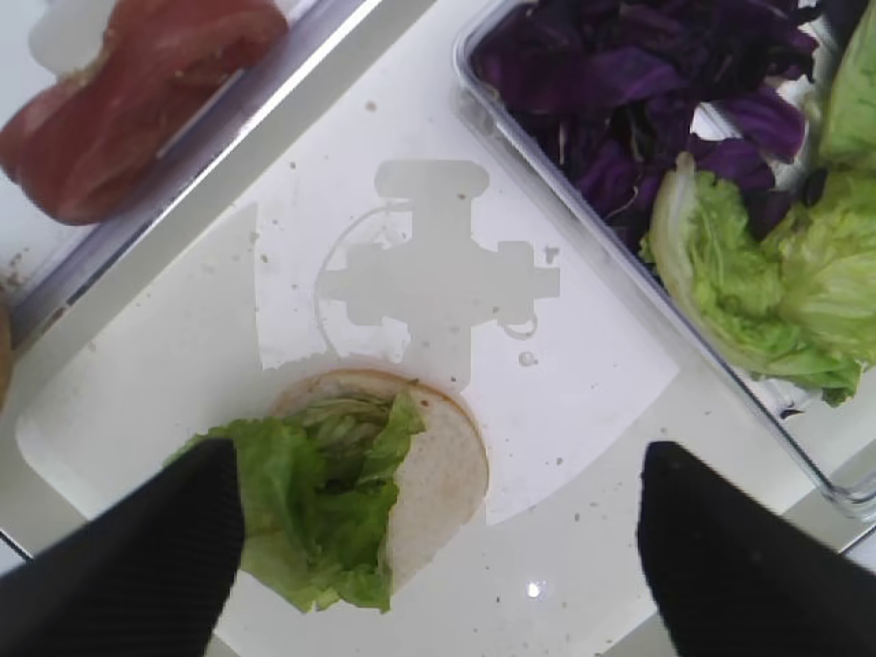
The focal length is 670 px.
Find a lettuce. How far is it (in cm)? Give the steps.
Pixel: (318, 468)
Opposite edges: (301, 413), (318, 608)
Apparent size = sqrt((318 - 301)^2 + (608 - 413)^2) = 196 px
True size: about 7.2 cm
Distance from the camera = focal length * true size / apparent size = 670 * 7.2 / 196 = 24.6 cm
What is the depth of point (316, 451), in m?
0.226
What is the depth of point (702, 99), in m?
0.223
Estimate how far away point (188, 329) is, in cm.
25.5
